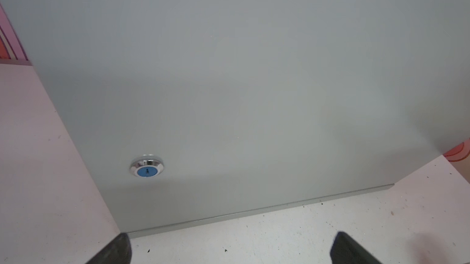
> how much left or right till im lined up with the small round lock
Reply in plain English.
About 64 millimetres left, I think.
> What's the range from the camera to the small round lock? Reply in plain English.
Close to 164 millimetres.
